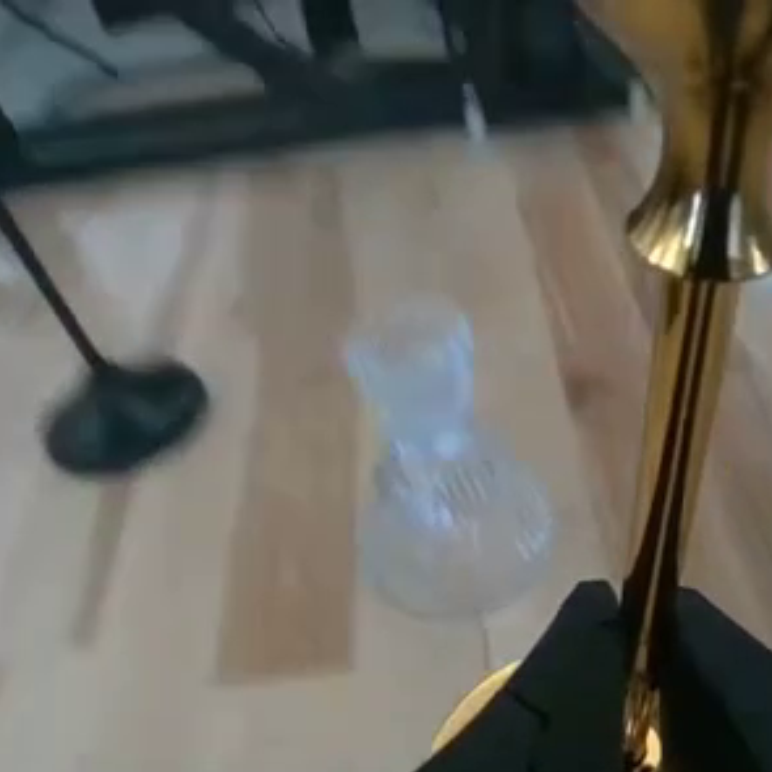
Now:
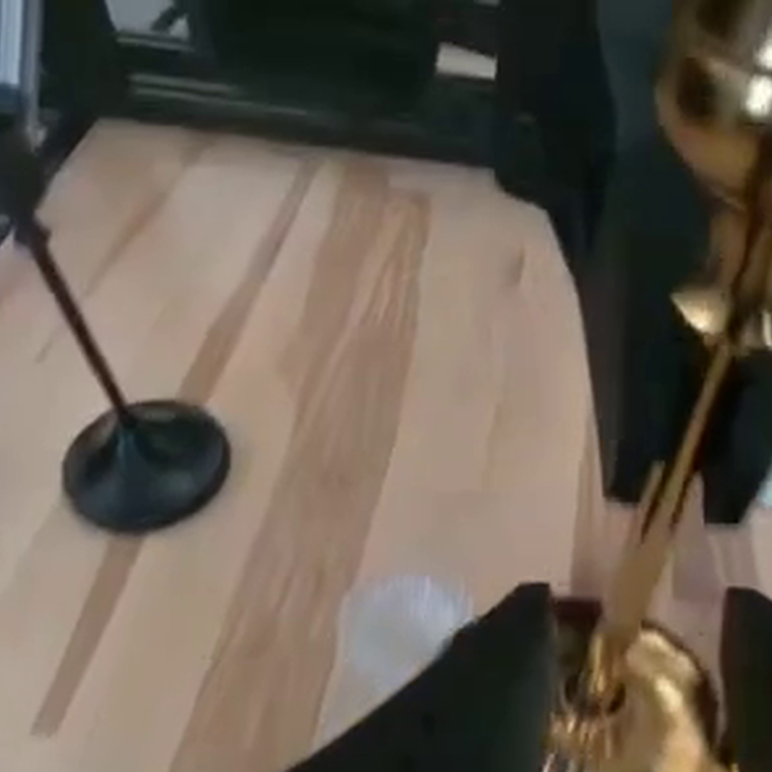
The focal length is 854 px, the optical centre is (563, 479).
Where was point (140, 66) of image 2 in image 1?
[31, 139]
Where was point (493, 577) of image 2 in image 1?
[490, 410]
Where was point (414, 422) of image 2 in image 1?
[375, 322]
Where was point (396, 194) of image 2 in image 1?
[303, 172]
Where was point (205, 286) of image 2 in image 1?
[141, 282]
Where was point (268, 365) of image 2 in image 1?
[220, 319]
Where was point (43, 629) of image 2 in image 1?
[56, 570]
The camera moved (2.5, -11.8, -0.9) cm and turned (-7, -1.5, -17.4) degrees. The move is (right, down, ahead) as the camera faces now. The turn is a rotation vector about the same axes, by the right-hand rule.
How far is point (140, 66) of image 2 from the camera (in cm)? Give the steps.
Same point in image 1: (31, 139)
Lens distortion: small
Corrected for the turn = (31, 139) rotated by (7, 1.5, 17.4) degrees = (174, -134)
Shift in y = -134 - 66 = -200 px
Pixels from centre = -134 - 479 = -613 px
Depth = (focal length * move down - pixels from centre * move ahead) / shift = (854 * (-11.8) - (-613) * (-0.9)) / (-200) = (-10077.2 - 551.7) / (-200) = -10628.9 / (-200) = 53.1 cm
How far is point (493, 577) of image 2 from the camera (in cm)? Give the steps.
Same point in image 1: (490, 410)
Lens distortion: small
Corrected for the turn = (490, 410) rotated by (7, 1.5, 17.4) degrees = (551, 289)
Shift in y = 289 - 577 = -288 px
Pixels from centre = 289 - 479 = -190 px
Depth = (focal length * move down - pixels from centre * move ahead) / shift = (854 * (-11.8) - (-190) * (-0.9)) / (-288) = (-10077.2 - 171) / (-288) = -10248.2 / (-288) = 35.6 cm
